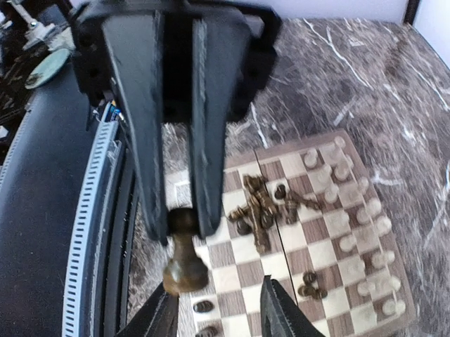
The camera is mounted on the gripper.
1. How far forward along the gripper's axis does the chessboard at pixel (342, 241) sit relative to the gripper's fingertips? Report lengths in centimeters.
12.8
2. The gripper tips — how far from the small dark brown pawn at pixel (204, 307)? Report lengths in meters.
0.165
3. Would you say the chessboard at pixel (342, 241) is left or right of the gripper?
right
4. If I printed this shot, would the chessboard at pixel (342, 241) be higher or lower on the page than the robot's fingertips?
higher
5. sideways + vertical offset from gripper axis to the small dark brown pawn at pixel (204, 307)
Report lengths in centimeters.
left by 1.6, then down by 14.3
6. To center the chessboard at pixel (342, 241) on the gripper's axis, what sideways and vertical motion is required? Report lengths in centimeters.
right by 14.7, then down by 9.9
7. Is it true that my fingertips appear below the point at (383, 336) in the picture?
no
